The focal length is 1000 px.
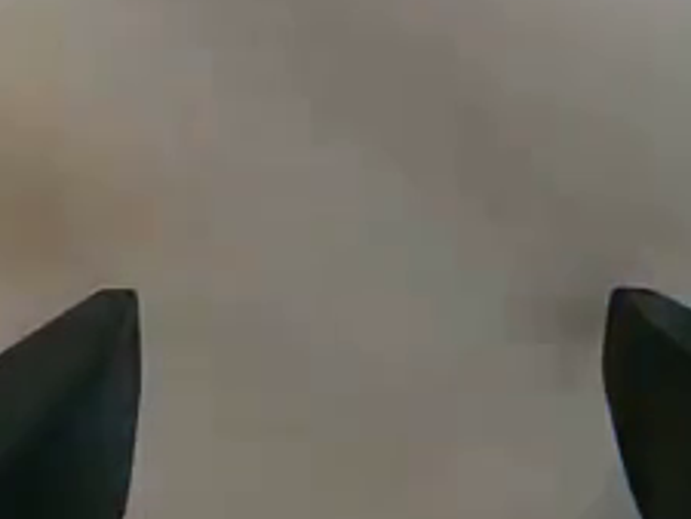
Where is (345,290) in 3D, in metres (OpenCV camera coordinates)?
(0.000, 0.003, 0.117)

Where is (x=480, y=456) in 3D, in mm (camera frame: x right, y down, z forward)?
(16, 24, 127)

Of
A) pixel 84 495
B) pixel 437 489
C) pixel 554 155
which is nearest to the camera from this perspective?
pixel 84 495

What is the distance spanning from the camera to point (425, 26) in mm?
102

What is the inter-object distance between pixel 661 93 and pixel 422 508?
2.38 inches

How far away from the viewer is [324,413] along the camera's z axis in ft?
0.41

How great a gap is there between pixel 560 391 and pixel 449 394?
0.043 ft

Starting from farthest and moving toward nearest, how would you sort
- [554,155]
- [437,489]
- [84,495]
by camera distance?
[437,489] > [554,155] > [84,495]

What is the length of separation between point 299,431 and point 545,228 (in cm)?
4.0

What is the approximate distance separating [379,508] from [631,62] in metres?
0.07

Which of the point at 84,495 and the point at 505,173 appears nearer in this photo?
the point at 84,495

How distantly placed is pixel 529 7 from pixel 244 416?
0.199 feet

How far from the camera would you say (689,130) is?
106 millimetres

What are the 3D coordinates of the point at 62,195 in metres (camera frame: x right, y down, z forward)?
(-0.033, -0.007, 0.113)

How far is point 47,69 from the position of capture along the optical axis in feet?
0.35

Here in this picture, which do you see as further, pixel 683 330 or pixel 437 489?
pixel 437 489

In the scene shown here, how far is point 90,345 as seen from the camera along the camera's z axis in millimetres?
89

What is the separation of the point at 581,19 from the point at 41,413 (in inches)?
2.54

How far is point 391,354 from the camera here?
12.1 centimetres

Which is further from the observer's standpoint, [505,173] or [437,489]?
[437,489]

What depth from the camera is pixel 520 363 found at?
121mm

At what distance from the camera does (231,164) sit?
11.0 cm

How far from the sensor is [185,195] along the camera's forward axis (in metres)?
0.11
